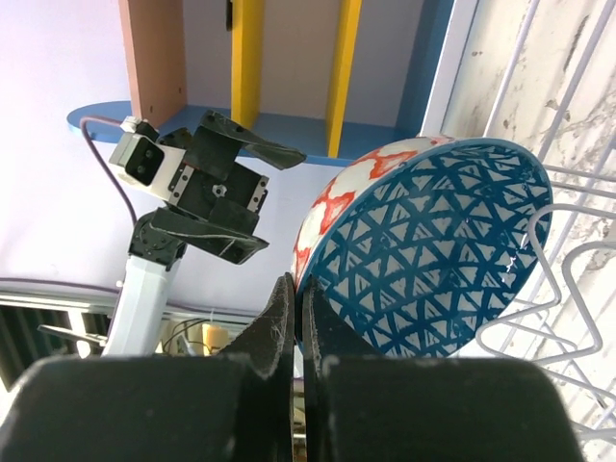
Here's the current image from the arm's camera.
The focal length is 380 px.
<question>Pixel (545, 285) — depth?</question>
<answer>265mm</answer>
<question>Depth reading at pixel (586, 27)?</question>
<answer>251mm</answer>
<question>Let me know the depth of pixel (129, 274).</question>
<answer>486mm</answer>
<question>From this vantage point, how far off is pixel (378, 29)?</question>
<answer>618mm</answer>
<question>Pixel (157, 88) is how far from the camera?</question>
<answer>551mm</answer>
